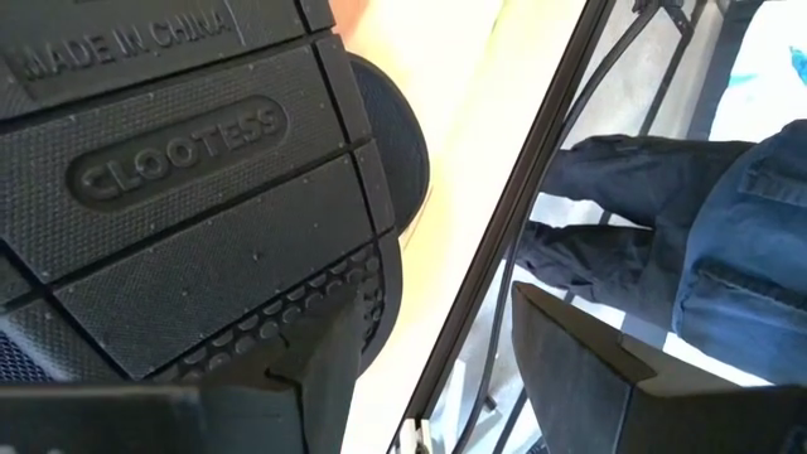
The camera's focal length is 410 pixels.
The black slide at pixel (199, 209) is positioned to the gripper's left.
